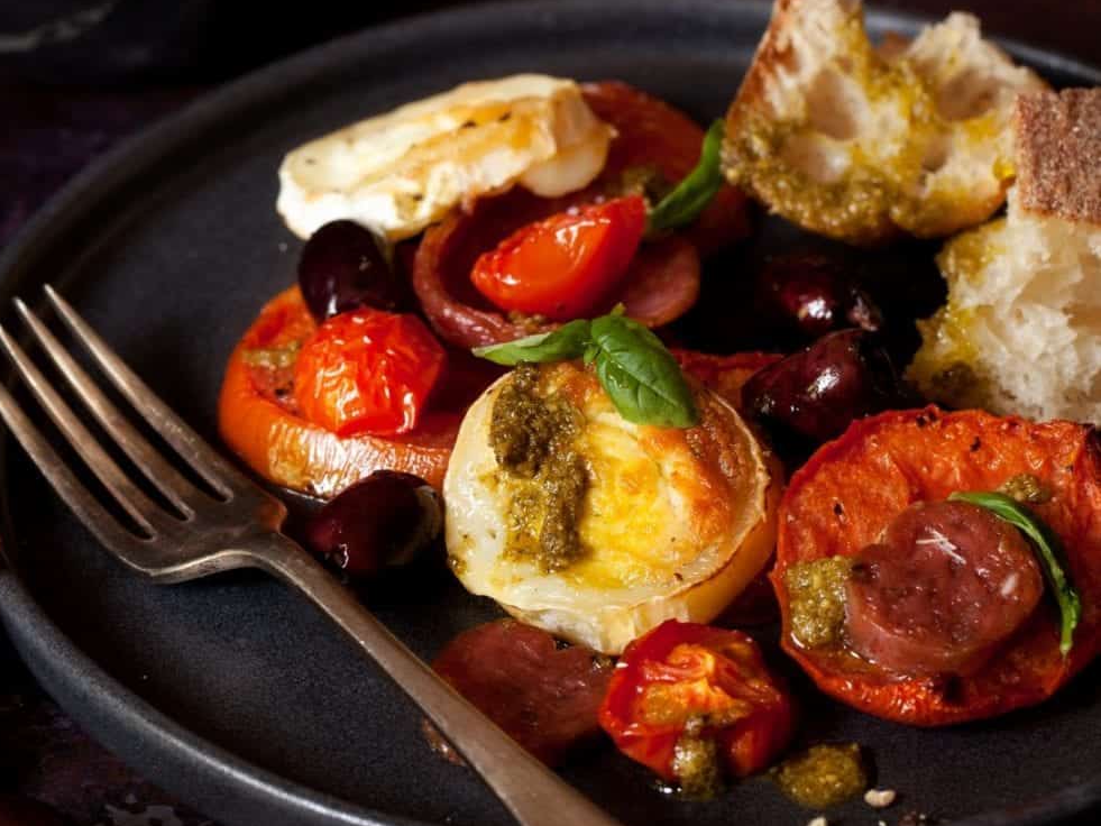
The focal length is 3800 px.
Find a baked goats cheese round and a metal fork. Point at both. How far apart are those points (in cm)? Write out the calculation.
Baked goats cheese round: at (603, 507), depth ≈ 64.3 cm
Metal fork: at (251, 535), depth ≈ 65.9 cm
Gap across the image ≈ 6.0 cm
Depth gap = 65.9 − 64.3 = 1.6 cm
Straight-line distance = √(gap across the image² + depth gap²) = √(6.0² + 1.6²) = 6.2 cm
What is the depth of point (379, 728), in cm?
64.2
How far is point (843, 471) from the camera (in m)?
0.647
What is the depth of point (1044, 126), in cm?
68.6
